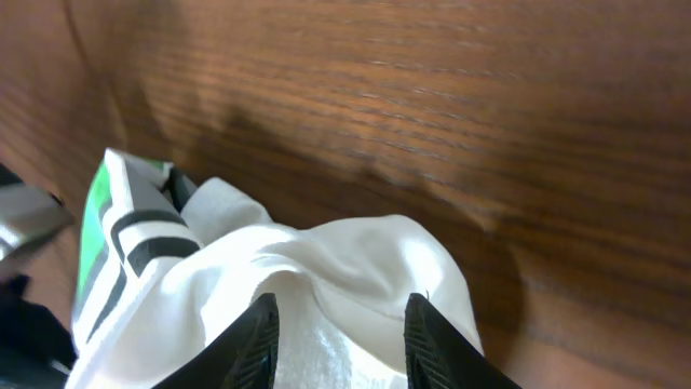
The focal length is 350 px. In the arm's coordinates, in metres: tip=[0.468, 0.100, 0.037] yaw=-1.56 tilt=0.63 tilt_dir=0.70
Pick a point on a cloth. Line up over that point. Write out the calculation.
Cloth: at (188, 250)
Going straight down, the gripper lands at: (377, 297)
Error right in the image ~ -0.057 m
Error up in the image ~ 0.017 m
Image right, in the arm's axes = (cos(yaw), sin(yaw)) = (cos(-1.56), sin(-1.56)) = (0.011, -1.000)
Image up, in the arm's axes = (-sin(yaw), cos(yaw)) = (1.000, 0.011)
Move = error right * image right + error up * image up = -0.057 * (0.011, -1.000) + 0.017 * (1.000, 0.011) = (0.016, 0.057) m
Target = tip + move = (0.468, 0.100) + (0.016, 0.057) = (0.484, 0.157) m
Distance to move = sqrt(0.016**2 + 0.057**2) = 0.059 m
Lined up to begin with (within 0.02 m)? 0.059 >= 0.02, so no
